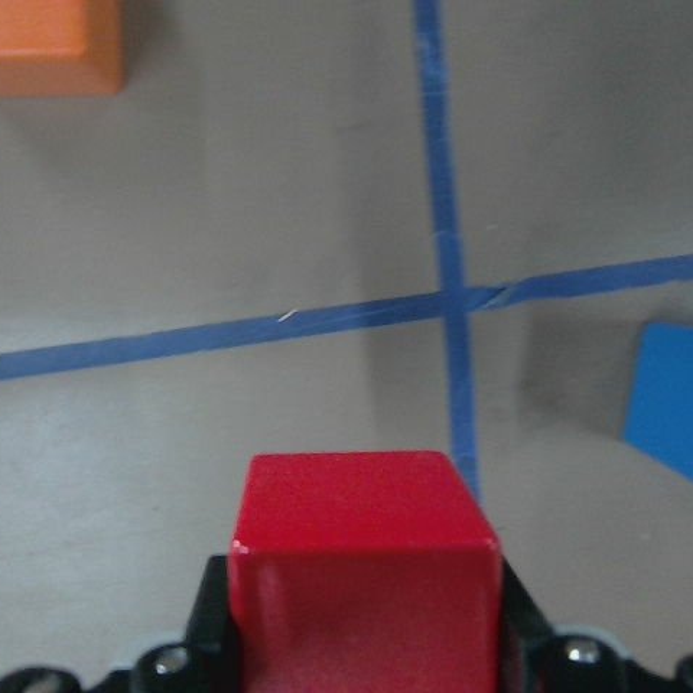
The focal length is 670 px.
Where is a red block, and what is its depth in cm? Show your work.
Position in the image: (364, 559)
Endpoints: (230, 572), (500, 572)
Apparent size = 500 - 230 = 270 px
Actual size ≈ 5.1 cm
Depth = focal length × actual size / apparent size = 670 × 5.1 / 270 = 12.7 cm
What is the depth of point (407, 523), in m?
0.133
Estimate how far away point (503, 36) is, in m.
0.244
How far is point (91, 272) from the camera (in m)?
0.250
